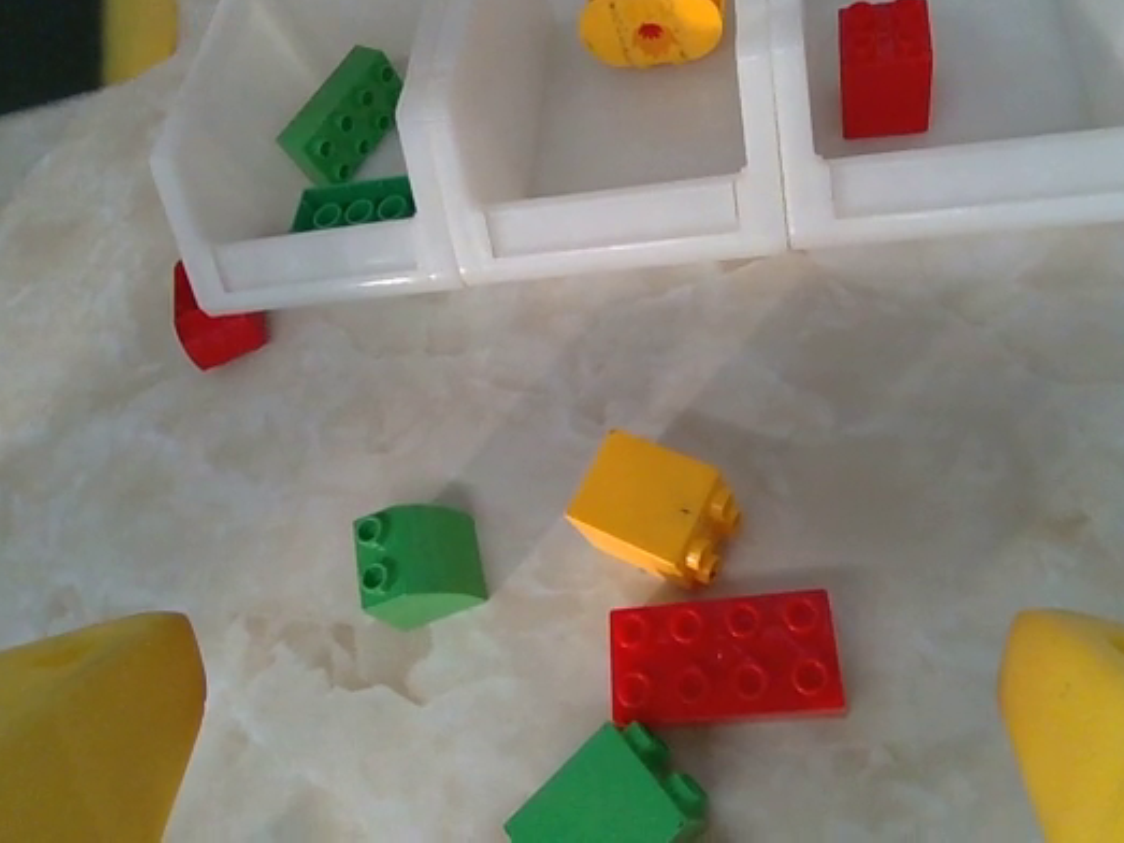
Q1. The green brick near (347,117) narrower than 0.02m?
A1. No.

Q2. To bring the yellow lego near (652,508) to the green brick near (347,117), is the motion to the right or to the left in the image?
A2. Left.

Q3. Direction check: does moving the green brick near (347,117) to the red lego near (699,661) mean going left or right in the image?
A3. Right.

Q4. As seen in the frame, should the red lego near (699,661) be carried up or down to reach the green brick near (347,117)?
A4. Up.

